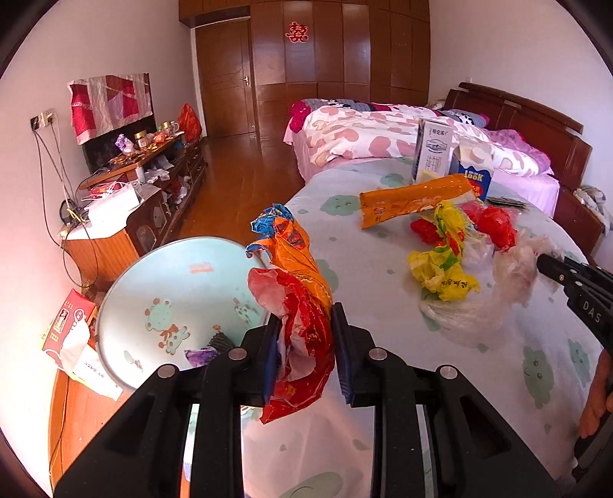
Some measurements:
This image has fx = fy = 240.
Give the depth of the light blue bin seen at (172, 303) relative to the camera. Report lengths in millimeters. Approximately 320 mm.
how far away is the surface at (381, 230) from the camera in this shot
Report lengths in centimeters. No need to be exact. Somewhere near 28 cm.
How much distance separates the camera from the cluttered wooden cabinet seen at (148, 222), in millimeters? I'd estimate 969 mm.
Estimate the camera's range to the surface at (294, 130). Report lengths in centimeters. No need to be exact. It's roughly 161 cm from the lens.
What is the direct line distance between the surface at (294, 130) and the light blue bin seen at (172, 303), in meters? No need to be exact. Just about 1.63 m.
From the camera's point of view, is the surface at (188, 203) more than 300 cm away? No.
